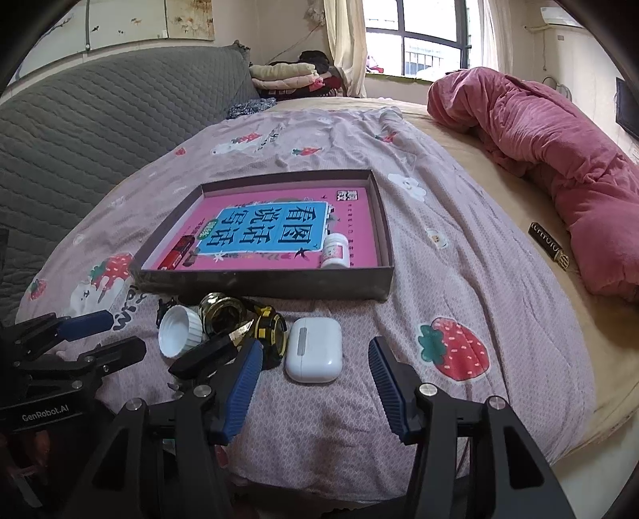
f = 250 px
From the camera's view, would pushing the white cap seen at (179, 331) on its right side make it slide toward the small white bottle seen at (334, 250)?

no

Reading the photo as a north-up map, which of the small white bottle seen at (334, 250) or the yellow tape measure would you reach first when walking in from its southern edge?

the yellow tape measure

